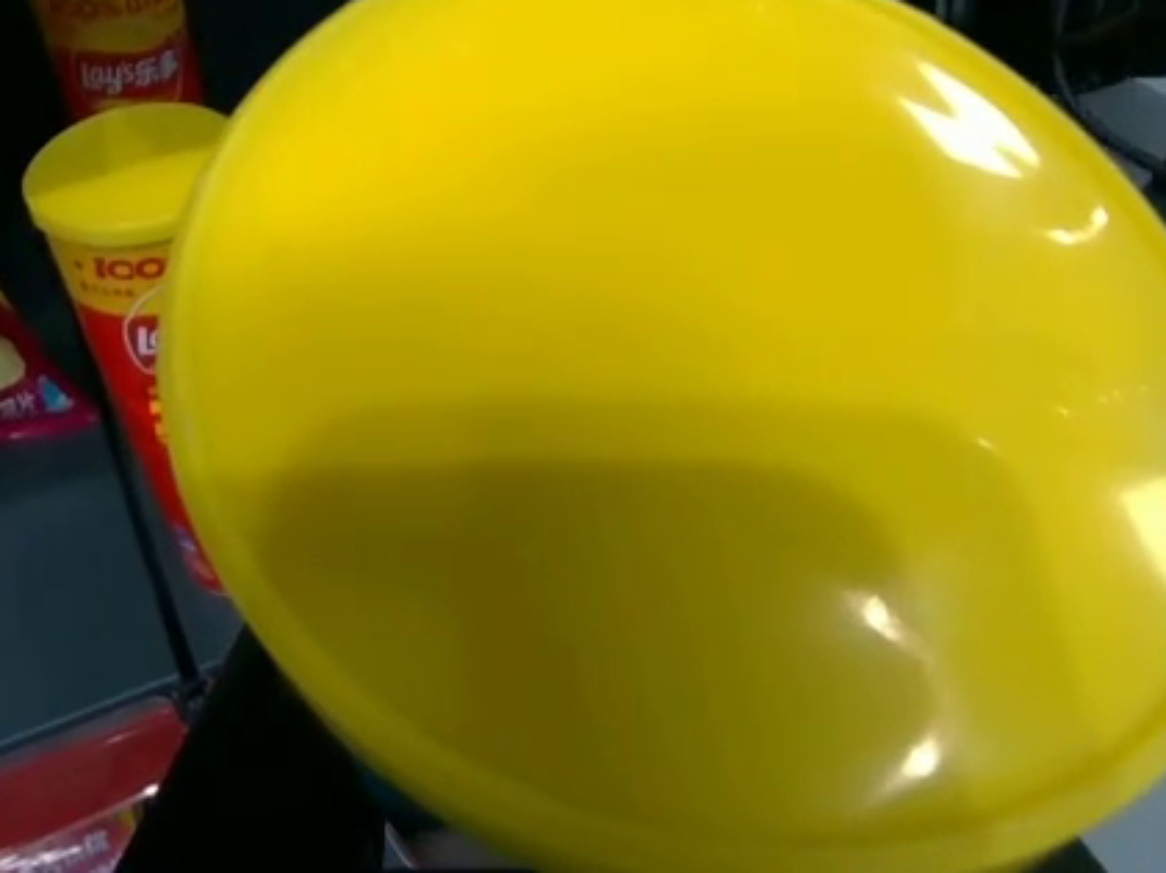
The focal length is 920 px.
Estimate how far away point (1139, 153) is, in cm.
68.5
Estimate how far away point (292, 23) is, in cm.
50.8
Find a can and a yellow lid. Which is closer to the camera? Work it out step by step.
Can: at (109, 12), depth ≈ 39.8 cm
Yellow lid: at (109, 181), depth ≈ 27.9 cm
Compare the depths: 27.9 < 39.8
Closer: yellow lid
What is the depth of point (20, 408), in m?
0.463
